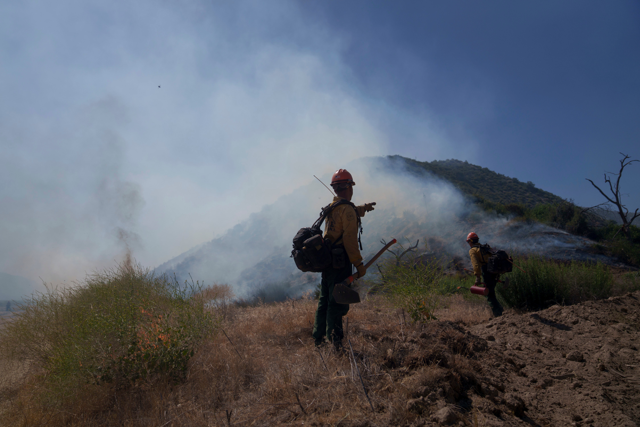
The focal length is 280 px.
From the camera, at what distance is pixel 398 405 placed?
1880 millimetres

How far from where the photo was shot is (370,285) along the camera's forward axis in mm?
5098

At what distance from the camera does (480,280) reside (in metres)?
5.43

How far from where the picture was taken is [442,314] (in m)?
6.04

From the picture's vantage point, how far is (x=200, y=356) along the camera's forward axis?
3451 millimetres

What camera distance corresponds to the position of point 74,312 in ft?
12.5

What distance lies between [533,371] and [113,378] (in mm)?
4113

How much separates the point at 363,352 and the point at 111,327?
2.71 metres

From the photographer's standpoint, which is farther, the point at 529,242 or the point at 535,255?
the point at 529,242

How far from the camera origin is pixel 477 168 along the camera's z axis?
4816 centimetres

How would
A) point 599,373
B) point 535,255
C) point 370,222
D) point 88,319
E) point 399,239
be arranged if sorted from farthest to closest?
point 370,222
point 399,239
point 535,255
point 88,319
point 599,373

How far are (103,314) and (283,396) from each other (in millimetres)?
2323

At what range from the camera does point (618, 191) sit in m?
13.0

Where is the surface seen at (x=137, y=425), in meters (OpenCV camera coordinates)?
(-1.53, 1.78, 2.38)

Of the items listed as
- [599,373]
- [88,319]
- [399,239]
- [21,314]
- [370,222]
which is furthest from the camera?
[370,222]

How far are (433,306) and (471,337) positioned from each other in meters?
0.81

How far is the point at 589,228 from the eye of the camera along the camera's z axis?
17.3 meters

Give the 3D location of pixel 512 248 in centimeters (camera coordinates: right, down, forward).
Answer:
(1013, 184, 1496)

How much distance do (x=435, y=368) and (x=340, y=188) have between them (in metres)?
2.19

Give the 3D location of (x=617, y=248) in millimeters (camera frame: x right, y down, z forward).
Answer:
(14559, 1702, 13930)

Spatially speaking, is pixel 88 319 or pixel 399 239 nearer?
pixel 88 319

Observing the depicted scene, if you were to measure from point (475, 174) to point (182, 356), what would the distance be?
4966cm

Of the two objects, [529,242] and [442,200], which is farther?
[442,200]
